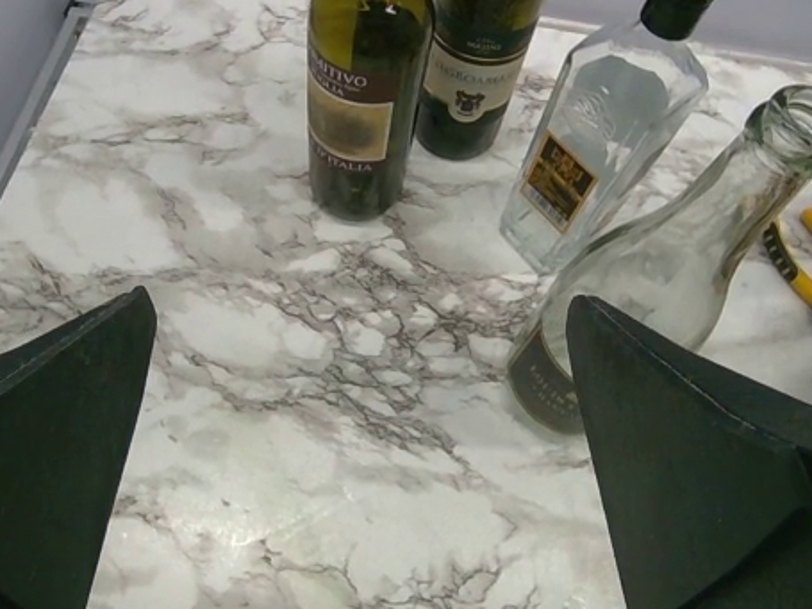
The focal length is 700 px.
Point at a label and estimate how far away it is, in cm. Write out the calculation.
Pixel: (557, 186)
Opposite edges: (533, 163), (581, 206)
Apparent size = √((581 - 533)² + (206 - 163)²) = 64 px
Real size ≈ 4.2 cm
Distance from the camera = focal length · real size / apparent size = 700 · 4.2 / 64 = 45.9 cm
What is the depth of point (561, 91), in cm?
41.3
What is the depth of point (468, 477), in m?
0.46
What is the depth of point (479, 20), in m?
0.45
